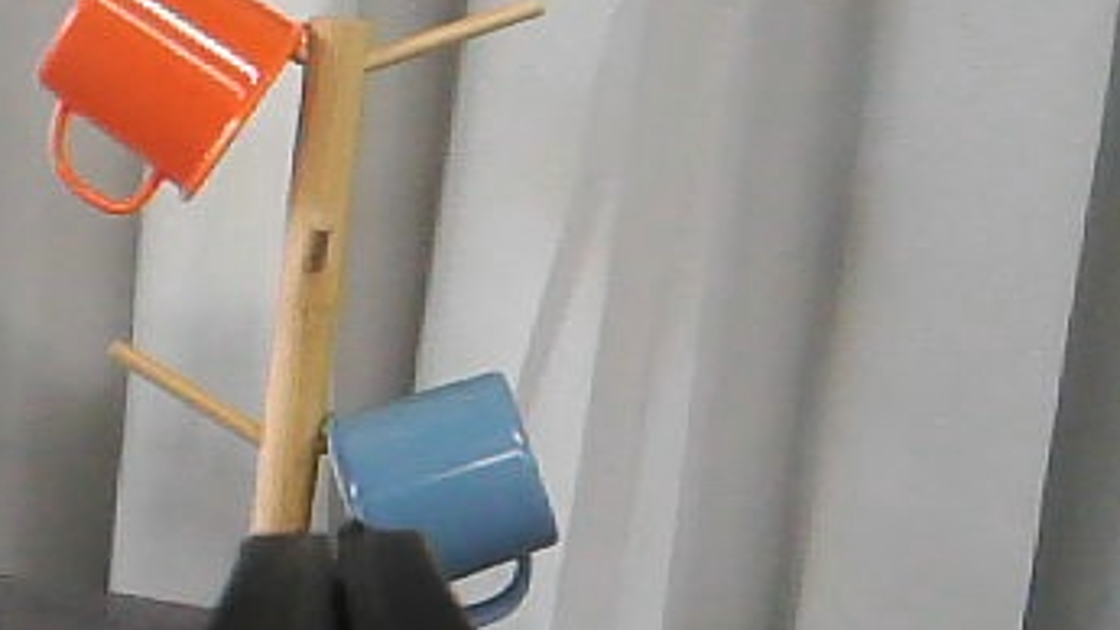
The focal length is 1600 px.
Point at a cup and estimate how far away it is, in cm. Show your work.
Position in the image: (167, 56)
Edge pixels: (62, 29), (232, 136)
Apparent span = sqrt((232 - 62)**2 + (136 - 29)**2) = 201 px
Real span ~ 6.7 cm
Distance = focal length * real span / apparent span = 1600 * 6.7 / 201 = 53.3 cm
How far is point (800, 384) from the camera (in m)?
0.706
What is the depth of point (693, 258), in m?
0.685
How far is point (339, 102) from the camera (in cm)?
53.6
